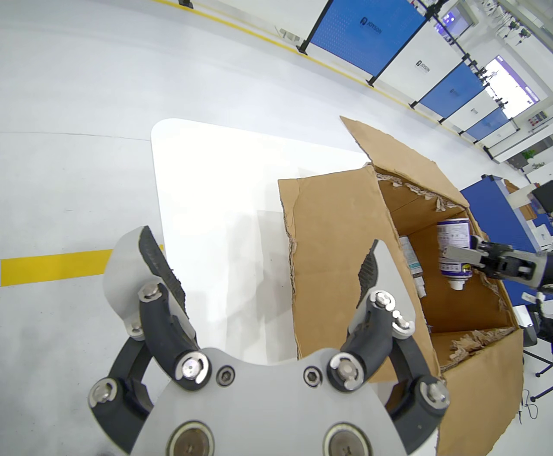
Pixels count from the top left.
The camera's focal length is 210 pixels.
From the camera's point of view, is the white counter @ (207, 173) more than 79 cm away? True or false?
false
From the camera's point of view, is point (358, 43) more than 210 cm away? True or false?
true
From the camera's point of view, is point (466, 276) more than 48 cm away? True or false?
false
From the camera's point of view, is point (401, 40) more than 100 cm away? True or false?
true
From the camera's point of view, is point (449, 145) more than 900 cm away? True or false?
false
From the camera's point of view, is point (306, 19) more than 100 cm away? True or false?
true
